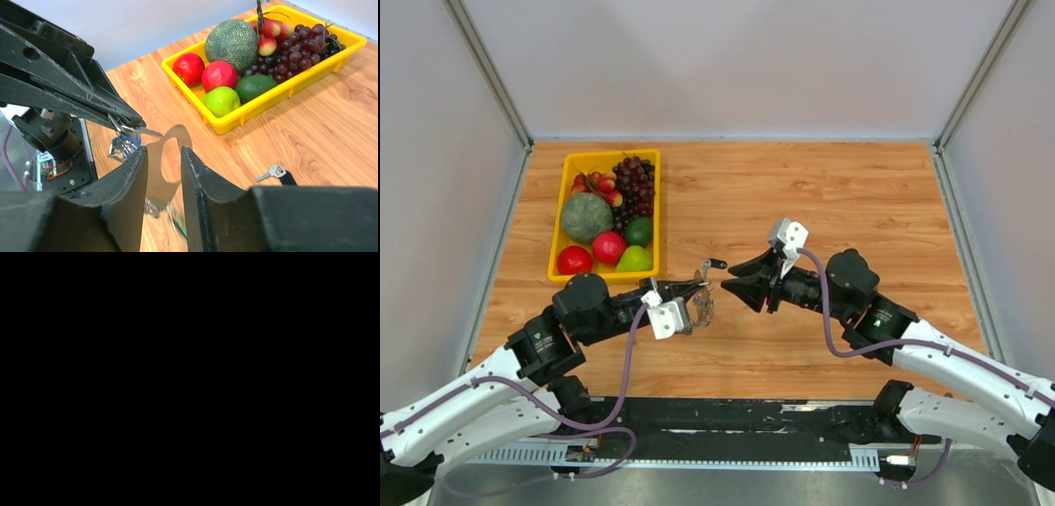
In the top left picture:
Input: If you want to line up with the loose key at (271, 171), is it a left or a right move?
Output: right
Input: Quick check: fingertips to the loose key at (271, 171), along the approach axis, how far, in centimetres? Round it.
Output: 11 cm
